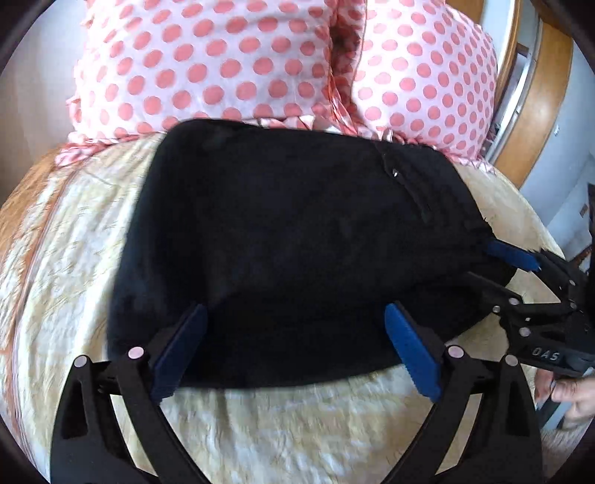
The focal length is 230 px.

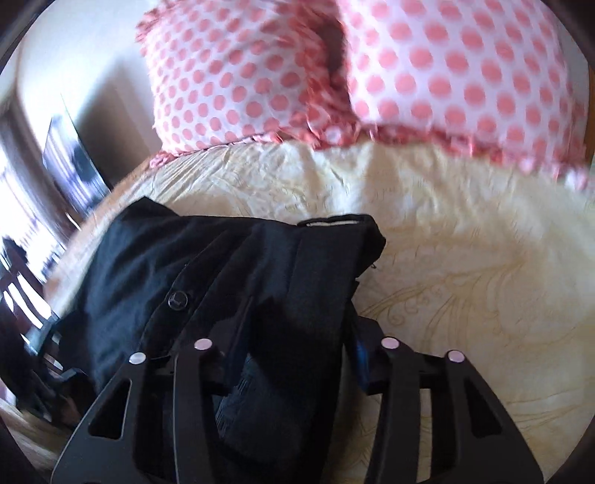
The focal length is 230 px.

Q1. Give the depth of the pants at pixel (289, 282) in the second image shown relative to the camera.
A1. Approximately 0.121 meters.

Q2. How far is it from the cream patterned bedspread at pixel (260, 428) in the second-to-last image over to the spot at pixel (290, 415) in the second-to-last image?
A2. Roughly 0.015 meters in a straight line.

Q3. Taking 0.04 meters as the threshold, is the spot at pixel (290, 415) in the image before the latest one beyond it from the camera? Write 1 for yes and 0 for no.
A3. 1

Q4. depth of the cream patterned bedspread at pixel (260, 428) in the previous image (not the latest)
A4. About 0.075 meters from the camera.

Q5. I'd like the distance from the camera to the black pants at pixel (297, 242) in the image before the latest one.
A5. 0.122 meters.

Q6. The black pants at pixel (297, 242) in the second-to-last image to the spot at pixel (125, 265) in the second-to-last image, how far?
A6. They're about 0.093 meters apart.

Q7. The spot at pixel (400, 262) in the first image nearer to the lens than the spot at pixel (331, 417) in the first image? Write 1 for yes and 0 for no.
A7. 0

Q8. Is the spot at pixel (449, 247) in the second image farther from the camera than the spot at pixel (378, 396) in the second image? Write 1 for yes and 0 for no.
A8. 1

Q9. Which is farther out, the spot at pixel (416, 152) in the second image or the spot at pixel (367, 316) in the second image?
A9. My answer is the spot at pixel (416, 152) in the second image.

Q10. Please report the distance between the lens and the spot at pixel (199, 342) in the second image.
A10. The spot at pixel (199, 342) in the second image sits about 0.076 meters away.

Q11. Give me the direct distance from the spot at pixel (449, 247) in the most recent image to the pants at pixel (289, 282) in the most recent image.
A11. My estimate is 0.117 meters.

